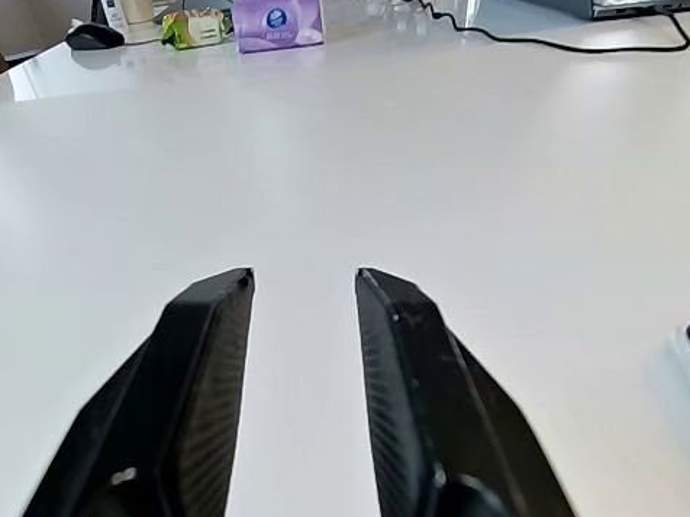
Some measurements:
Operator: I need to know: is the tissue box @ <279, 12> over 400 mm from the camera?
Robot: yes
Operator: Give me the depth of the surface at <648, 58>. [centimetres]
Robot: approximately 41.5 cm
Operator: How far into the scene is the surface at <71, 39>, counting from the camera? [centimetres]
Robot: approximately 74.9 cm
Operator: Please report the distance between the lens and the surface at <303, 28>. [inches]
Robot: approximately 23.3 in
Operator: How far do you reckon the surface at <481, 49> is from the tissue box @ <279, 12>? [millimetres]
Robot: approximately 275 mm
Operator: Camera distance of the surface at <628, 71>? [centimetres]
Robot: approximately 39.3 cm
